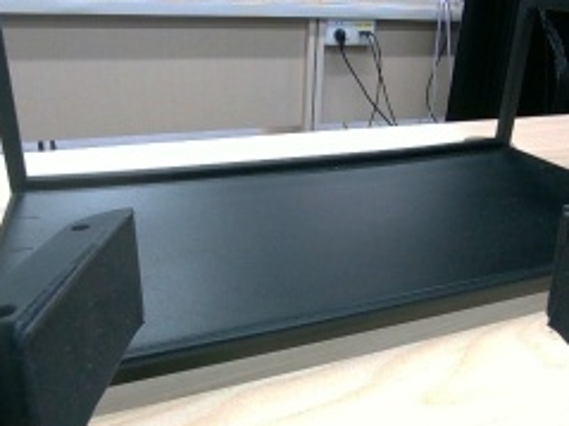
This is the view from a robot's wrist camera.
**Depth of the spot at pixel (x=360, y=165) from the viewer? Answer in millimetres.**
About 358 millimetres from the camera.

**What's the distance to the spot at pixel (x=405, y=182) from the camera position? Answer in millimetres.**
Roughly 334 millimetres from the viewpoint.

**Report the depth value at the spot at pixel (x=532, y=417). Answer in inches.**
6.7 inches, roughly.

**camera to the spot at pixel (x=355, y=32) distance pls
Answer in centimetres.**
Roughly 152.1 centimetres.

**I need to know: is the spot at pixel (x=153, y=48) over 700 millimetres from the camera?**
yes

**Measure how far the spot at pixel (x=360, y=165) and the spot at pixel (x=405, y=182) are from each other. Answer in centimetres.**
About 3.8 centimetres apart.

